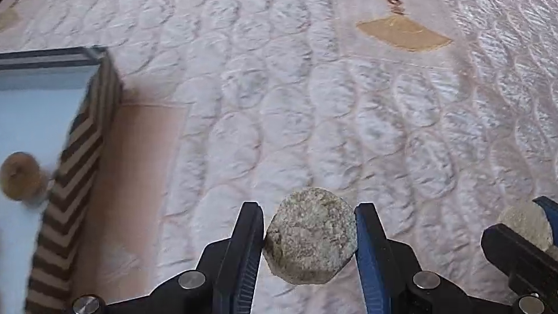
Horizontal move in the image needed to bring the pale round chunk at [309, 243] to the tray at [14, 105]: left.
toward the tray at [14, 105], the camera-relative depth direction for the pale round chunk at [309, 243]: farther
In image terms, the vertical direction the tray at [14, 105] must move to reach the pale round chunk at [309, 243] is down.
